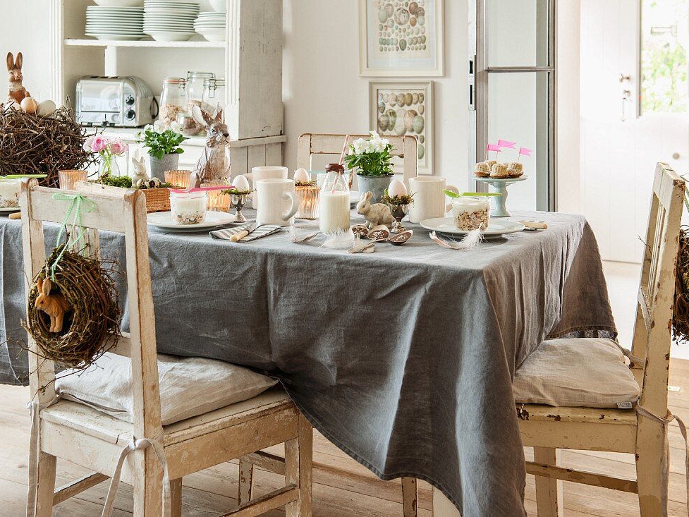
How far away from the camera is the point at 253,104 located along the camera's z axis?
12.2 ft

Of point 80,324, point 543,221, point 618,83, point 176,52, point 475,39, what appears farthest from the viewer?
point 618,83

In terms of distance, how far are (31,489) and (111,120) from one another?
2.63m

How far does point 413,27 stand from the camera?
12.0ft

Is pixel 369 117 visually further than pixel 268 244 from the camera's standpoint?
Yes

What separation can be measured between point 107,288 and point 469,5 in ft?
7.67

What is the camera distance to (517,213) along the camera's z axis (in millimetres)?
2070

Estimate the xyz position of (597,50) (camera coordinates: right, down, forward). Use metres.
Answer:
(1.69, -1.39, 5.47)

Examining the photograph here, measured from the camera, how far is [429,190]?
6.19ft

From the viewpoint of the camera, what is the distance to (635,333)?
198cm

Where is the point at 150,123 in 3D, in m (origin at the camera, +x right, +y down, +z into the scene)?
(-0.98, -0.68, 4.07)

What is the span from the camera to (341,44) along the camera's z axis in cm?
386

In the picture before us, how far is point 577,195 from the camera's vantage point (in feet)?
12.7

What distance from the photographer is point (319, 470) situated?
7.95 ft

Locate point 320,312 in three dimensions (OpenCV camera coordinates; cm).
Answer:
(-5, 10, 154)

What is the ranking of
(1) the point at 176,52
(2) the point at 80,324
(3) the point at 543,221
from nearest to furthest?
(2) the point at 80,324 < (3) the point at 543,221 < (1) the point at 176,52

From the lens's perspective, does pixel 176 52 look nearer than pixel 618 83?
Yes

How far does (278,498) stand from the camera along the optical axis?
5.49ft

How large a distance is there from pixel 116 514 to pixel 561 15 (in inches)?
104

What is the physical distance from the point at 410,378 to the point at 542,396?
305mm

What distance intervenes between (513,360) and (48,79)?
375 centimetres

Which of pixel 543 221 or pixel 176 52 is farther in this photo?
pixel 176 52

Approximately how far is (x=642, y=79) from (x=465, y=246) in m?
4.32
